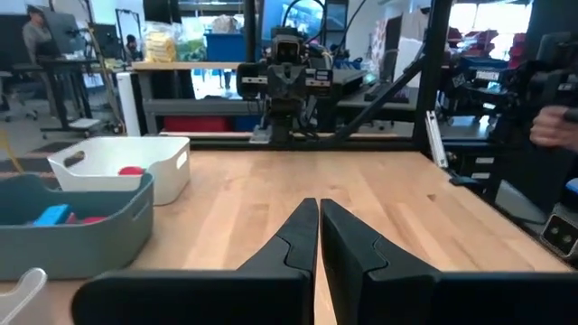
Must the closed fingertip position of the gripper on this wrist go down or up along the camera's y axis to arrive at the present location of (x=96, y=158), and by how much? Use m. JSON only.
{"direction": "up", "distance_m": 0.034}

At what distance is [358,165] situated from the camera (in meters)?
0.663

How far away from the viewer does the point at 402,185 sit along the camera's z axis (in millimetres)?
564

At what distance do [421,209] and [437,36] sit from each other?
44.3 centimetres

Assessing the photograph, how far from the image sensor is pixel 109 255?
0.315m

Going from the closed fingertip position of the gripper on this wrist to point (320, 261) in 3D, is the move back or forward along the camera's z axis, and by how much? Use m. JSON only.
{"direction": "forward", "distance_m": 0.249}

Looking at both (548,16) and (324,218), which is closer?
(324,218)

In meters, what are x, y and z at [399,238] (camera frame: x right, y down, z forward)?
(0.150, 0.101, 0.403)

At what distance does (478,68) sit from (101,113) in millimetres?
4568

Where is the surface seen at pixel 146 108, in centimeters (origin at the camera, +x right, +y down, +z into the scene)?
(-127.5, -50.4, 256.7)

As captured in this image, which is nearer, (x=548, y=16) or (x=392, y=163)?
(x=392, y=163)

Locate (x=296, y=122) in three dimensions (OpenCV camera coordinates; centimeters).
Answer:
(1.4, -11.8, 79.6)

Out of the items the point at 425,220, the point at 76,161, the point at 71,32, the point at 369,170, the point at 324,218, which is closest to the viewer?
the point at 324,218

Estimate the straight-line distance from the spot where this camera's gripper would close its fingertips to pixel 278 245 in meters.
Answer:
0.041

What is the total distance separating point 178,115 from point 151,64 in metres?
0.475

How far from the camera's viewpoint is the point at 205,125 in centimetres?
271.0

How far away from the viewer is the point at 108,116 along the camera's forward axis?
4.075 metres

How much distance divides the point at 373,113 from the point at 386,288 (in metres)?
0.725

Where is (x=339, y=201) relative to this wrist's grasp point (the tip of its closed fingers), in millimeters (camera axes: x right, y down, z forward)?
(72, 42, 392)

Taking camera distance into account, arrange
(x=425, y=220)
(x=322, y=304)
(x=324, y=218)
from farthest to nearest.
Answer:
1. (x=425, y=220)
2. (x=322, y=304)
3. (x=324, y=218)

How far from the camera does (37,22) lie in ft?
11.294

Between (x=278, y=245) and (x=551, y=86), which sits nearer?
(x=278, y=245)

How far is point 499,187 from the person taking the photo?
83.1 centimetres

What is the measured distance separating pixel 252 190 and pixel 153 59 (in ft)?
8.114

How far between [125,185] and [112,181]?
0.91 inches

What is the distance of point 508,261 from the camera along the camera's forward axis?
0.359 metres

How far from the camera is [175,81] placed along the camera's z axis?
279.5 cm
